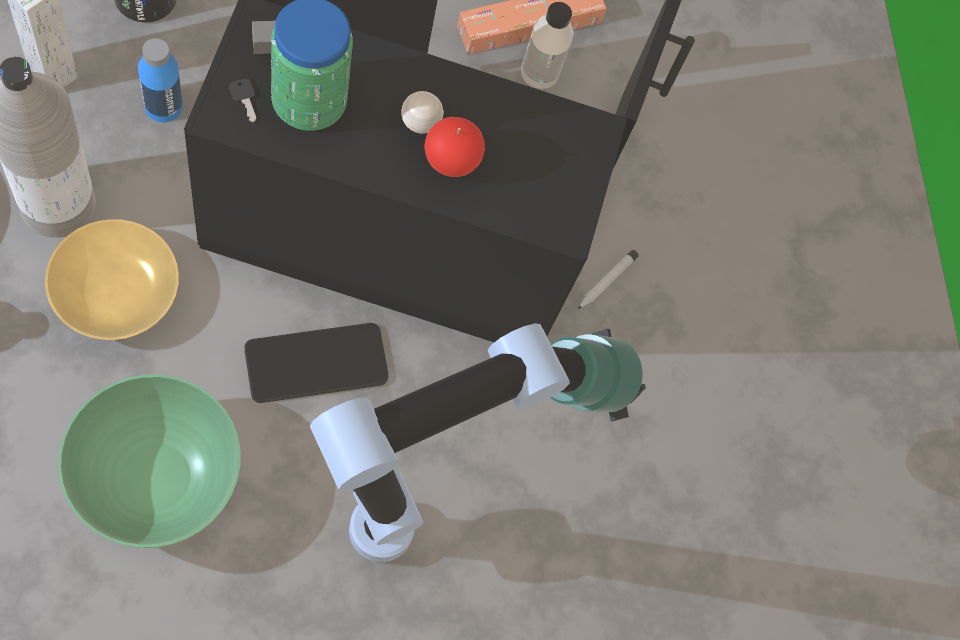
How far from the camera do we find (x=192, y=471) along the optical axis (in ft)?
5.322

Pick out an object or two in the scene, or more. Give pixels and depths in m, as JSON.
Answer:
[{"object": "cube", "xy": [262, 36], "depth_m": 1.476}]

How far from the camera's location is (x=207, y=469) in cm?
161.7

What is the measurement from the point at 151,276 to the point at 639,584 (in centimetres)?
67.1

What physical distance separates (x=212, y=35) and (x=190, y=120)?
1.328ft

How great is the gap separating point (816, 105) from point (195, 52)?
81.2cm

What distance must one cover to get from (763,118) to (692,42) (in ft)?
0.854

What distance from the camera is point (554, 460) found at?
1.689m

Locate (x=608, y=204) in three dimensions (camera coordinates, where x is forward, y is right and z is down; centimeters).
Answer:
(181.8, 16.2, -14.6)

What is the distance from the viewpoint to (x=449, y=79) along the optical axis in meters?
1.516

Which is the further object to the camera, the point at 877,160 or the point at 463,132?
the point at 877,160

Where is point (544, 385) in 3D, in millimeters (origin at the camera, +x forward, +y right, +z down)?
(1285, 58, 58)

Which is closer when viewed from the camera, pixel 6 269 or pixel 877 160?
pixel 6 269

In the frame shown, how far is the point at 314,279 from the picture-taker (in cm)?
171.1

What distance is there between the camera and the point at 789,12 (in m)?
1.959

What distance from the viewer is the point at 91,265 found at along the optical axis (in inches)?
66.63

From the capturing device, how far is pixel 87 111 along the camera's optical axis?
1.767 m

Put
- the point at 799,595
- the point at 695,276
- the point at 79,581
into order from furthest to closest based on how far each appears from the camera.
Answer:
the point at 695,276 → the point at 799,595 → the point at 79,581
